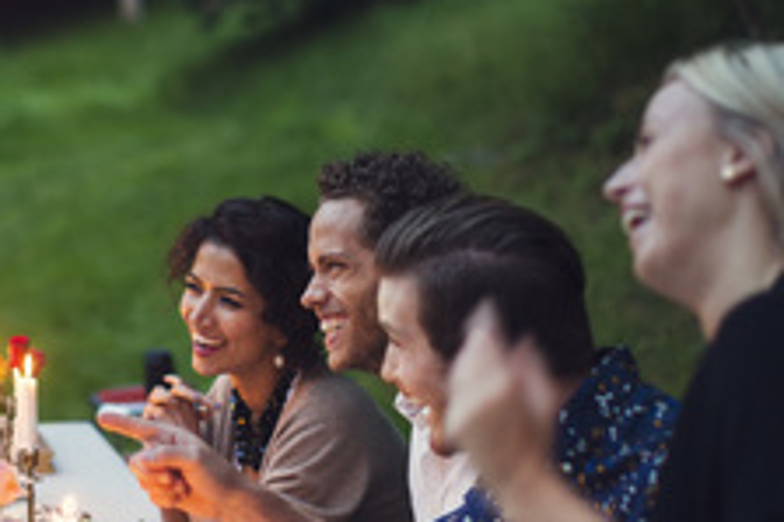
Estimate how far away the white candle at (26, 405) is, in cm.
445.7
